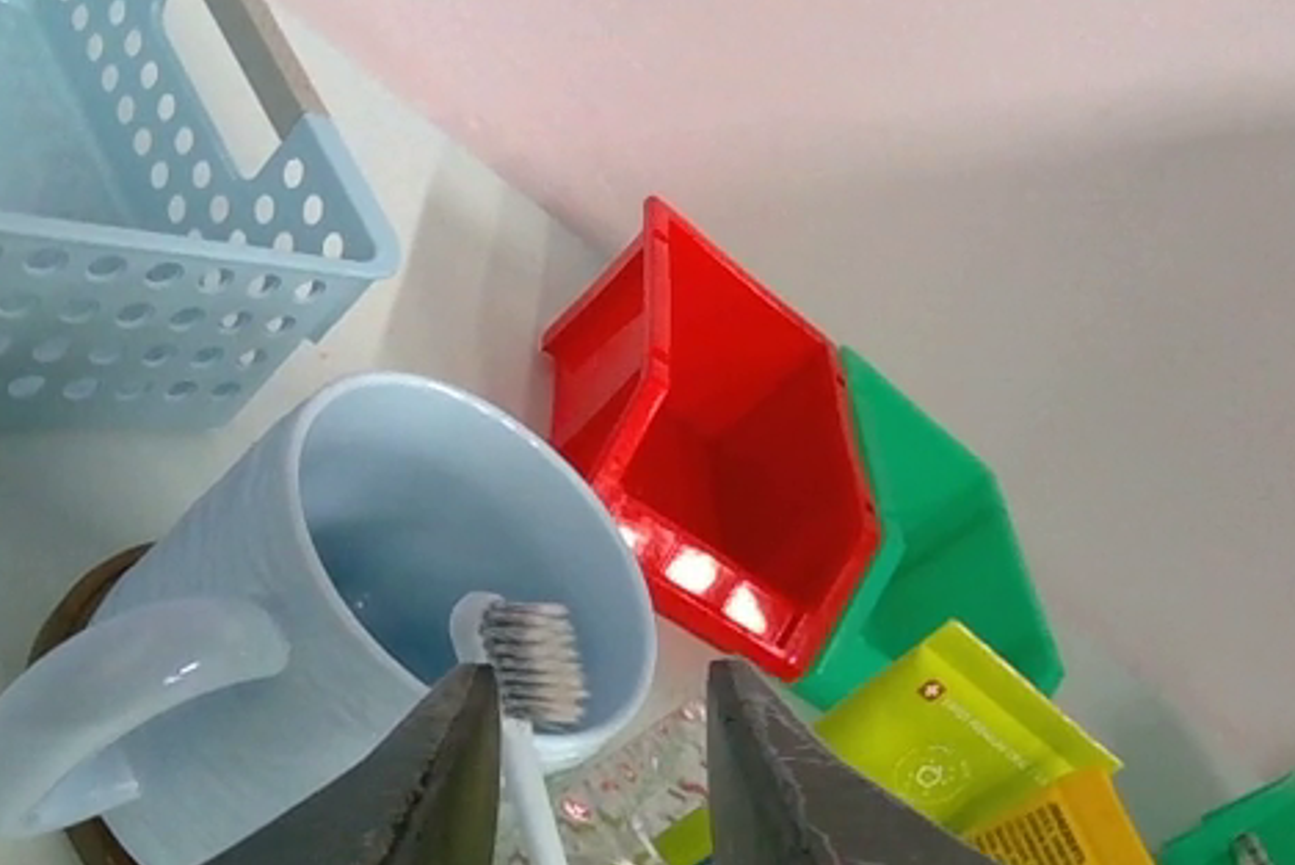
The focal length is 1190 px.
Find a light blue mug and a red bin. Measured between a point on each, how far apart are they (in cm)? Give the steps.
Light blue mug: at (258, 653), depth ~ 20.2 cm
Red bin: at (697, 421), depth ~ 58.9 cm
Gap in the image plane ~ 12.9 cm
Depth gap = 58.9 - 20.2 = 38.7 cm
Total distance = sqrt(gap in the image plane**2 + depth gap**2) = sqrt(12.9**2 + 38.7**2) = 40.8 cm
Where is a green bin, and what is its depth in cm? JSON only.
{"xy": [951, 570], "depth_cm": 60.5}
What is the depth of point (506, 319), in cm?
54.2
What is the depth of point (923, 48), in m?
0.585
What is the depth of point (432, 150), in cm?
59.3
